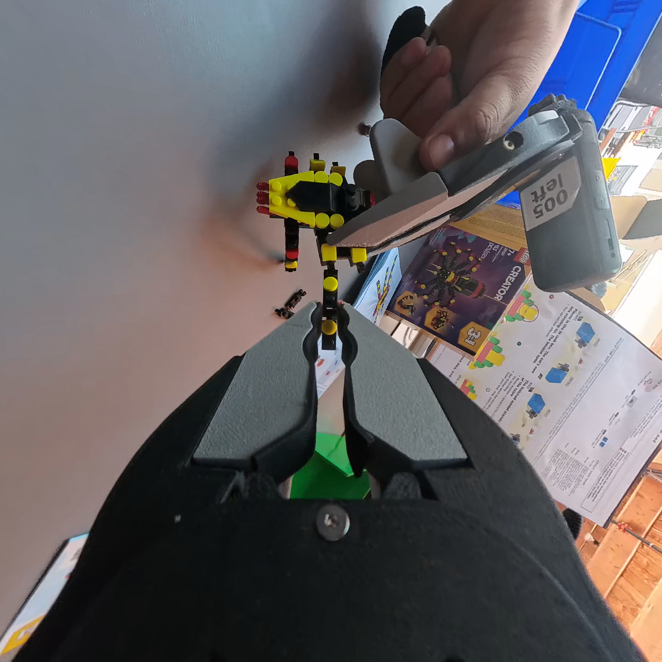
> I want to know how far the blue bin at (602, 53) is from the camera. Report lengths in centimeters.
25.3 centimeters
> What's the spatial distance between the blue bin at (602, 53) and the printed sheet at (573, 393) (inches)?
16.4 inches
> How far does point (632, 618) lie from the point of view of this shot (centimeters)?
293.8 centimeters
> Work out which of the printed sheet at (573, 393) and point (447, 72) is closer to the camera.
Point (447, 72)
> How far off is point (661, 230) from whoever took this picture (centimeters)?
144.3 centimeters
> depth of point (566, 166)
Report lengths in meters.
0.175 meters
